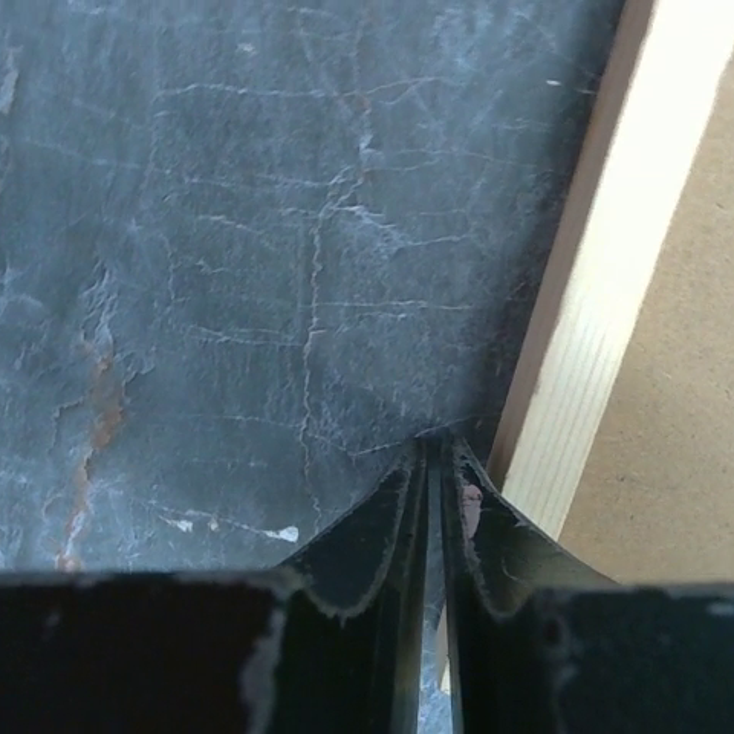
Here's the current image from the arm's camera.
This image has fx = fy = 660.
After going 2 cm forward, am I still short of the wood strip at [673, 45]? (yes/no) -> Yes.
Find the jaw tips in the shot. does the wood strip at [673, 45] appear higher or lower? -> The wood strip at [673, 45] is higher in the shot.
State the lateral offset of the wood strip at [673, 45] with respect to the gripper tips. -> About 4.2 cm right.
